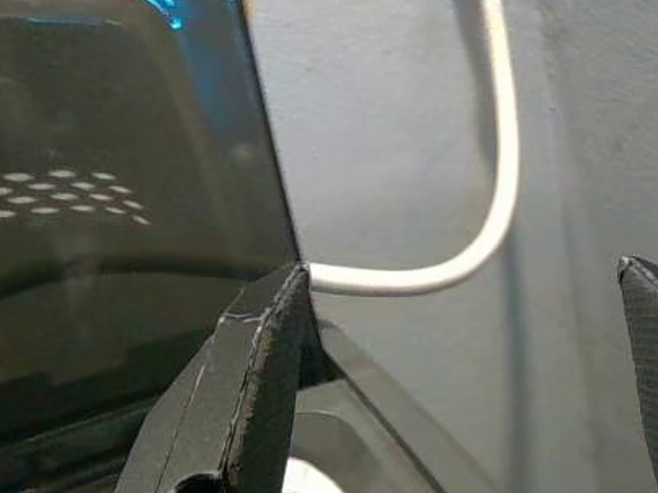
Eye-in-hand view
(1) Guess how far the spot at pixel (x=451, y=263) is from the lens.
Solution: The spot at pixel (x=451, y=263) sits about 45.7 cm away.
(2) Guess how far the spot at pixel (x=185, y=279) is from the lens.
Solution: The spot at pixel (x=185, y=279) sits about 37.5 cm away.
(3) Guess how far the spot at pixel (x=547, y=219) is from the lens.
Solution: The spot at pixel (x=547, y=219) sits about 69.0 cm away.
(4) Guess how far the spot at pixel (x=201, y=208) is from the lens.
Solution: The spot at pixel (x=201, y=208) sits about 37.0 cm away.
